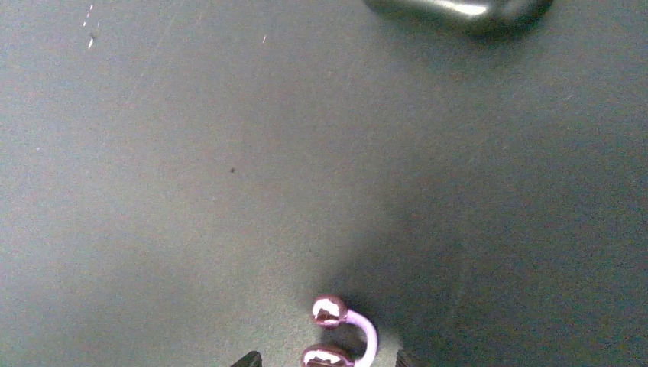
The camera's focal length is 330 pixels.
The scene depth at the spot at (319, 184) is 14 centimeters.
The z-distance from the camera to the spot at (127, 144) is 20 centimeters.
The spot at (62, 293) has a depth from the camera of 21 centimeters.
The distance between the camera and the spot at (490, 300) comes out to 10 centimeters.
